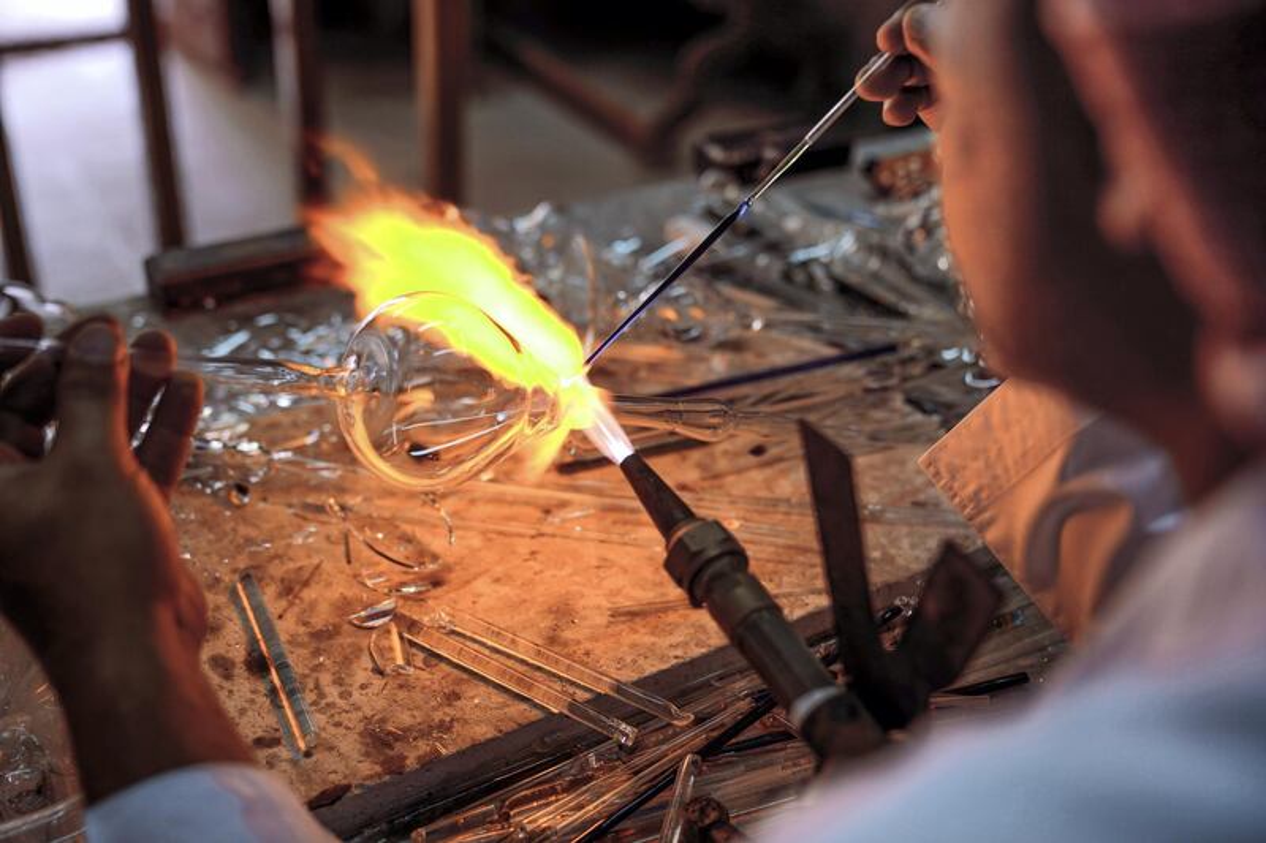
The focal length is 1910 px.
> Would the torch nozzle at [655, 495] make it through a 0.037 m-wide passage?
Yes.
